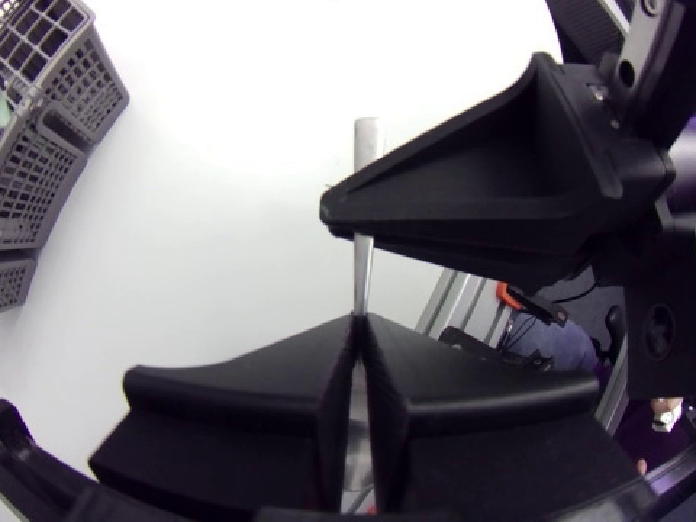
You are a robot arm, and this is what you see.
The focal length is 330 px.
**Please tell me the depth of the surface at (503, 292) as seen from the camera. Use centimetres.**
The distance between the lens and the surface at (503, 292) is 29.5 centimetres.

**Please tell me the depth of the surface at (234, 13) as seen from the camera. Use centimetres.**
The distance between the lens and the surface at (234, 13) is 22.9 centimetres.

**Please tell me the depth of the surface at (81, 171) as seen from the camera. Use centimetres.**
The distance between the lens and the surface at (81, 171) is 19.7 centimetres.

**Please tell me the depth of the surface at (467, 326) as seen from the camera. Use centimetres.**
The distance between the lens and the surface at (467, 326) is 29.1 centimetres.

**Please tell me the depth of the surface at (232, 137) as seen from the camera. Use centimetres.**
The distance between the lens and the surface at (232, 137) is 24.3 centimetres.

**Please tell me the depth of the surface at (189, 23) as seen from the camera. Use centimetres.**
The distance between the lens and the surface at (189, 23) is 21.6 centimetres.

